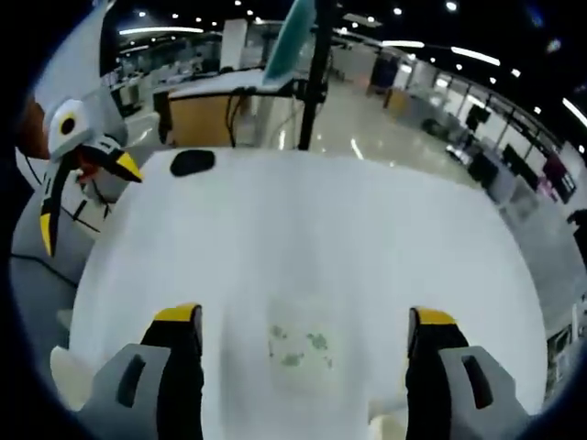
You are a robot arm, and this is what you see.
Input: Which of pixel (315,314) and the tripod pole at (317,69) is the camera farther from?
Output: the tripod pole at (317,69)
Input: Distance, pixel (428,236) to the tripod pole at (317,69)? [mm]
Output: 478 mm
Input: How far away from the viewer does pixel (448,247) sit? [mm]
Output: 313 mm
